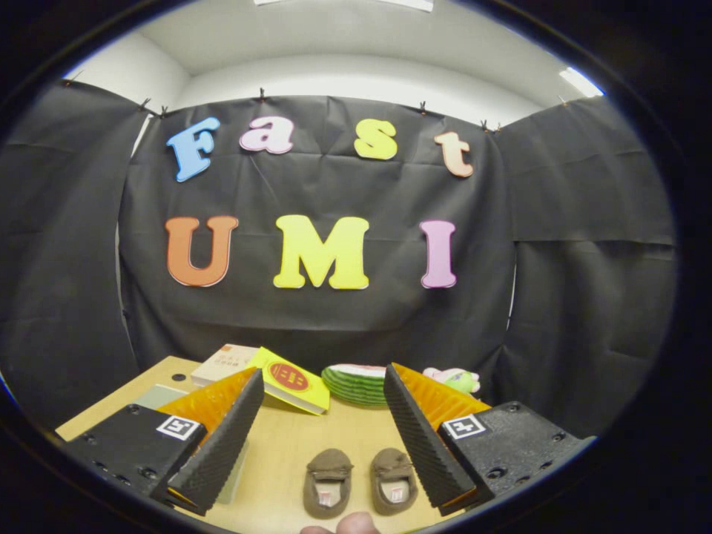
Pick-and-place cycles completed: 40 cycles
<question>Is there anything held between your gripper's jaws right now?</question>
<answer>No, the jaws are open and not holding anything.</answer>
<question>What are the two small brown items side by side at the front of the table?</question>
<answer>A pair of small shoes</answer>
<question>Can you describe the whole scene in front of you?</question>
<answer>A light wooden table holds some books, a green striped item like a watermelon, a pink and green toy and a pair of small brown shoes. Behind it hangs a black cloth with colourful letters spelling "Fast UMI". My open gripper jaws reach in from both sides, and someone's fingertips show at the bottom edge.</answer>
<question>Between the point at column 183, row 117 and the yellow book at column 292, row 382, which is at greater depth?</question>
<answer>The point at column 183, row 117</answer>
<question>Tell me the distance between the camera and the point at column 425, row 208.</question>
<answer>Approximately 34.4 in</answer>
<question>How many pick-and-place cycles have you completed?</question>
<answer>40 cycles</answer>
